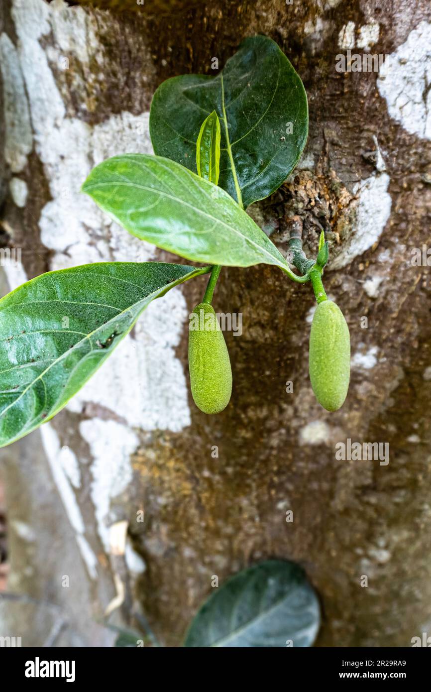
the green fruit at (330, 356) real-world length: 5 centimeters.
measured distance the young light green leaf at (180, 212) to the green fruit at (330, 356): 9 centimeters.
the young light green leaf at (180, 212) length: 10 centimeters.
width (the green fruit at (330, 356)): 2 centimeters.
